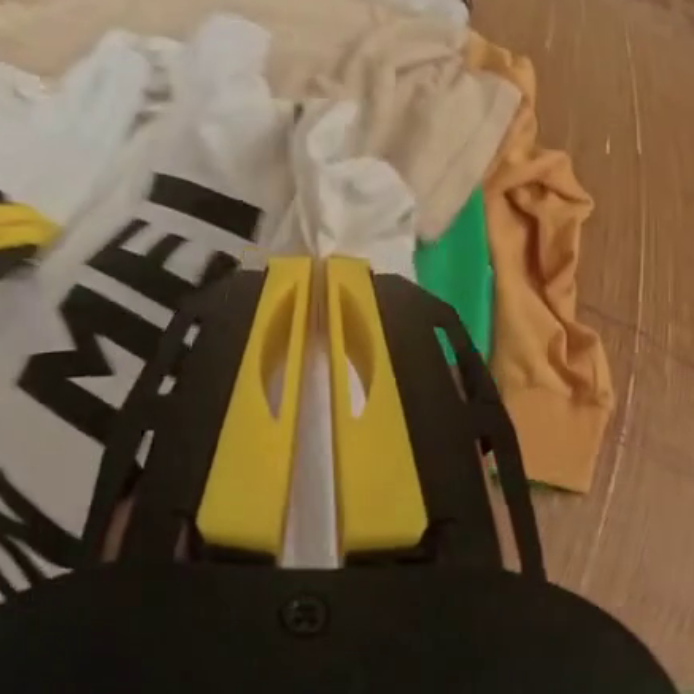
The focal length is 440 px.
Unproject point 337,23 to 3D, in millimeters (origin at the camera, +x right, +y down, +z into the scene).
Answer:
(-3, -292, 335)

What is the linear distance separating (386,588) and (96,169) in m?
0.328

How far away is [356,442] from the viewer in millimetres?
75

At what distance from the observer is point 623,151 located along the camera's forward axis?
1.442 feet

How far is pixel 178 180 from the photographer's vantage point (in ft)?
0.847

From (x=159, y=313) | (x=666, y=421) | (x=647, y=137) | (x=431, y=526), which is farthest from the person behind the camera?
(x=647, y=137)

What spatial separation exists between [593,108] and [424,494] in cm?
58.6

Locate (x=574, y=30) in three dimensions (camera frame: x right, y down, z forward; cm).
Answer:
(37.7, -47.1, 53.5)

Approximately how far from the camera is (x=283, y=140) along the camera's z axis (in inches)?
9.62

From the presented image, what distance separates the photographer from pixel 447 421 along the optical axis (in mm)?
79

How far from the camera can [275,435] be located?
7.5 centimetres

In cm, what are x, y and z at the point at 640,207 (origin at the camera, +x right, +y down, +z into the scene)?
(32.1, -13.4, 40.9)

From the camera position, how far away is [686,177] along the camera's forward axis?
439mm

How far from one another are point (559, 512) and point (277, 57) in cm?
41.3

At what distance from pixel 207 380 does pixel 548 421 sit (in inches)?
10.45

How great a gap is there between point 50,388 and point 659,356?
0.464 meters

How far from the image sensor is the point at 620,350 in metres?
0.347

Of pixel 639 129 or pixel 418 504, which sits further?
pixel 639 129

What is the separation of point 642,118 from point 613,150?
0.370ft

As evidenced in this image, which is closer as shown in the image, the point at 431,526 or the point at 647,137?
the point at 431,526

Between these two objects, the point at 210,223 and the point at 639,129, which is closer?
the point at 210,223

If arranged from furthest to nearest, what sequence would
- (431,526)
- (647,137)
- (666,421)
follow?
(647,137), (666,421), (431,526)

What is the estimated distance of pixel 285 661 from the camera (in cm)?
4.6
